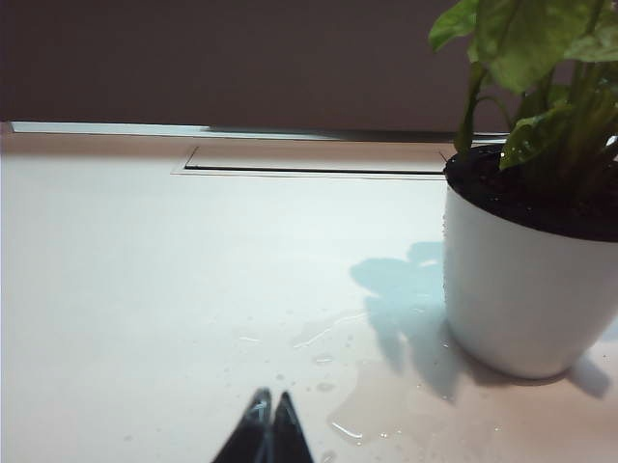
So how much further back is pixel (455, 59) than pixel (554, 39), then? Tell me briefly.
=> Approximately 48.4 centimetres.
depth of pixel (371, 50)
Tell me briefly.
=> It's roughly 64.4 centimetres from the lens.
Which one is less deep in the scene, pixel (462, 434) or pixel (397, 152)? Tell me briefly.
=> pixel (462, 434)
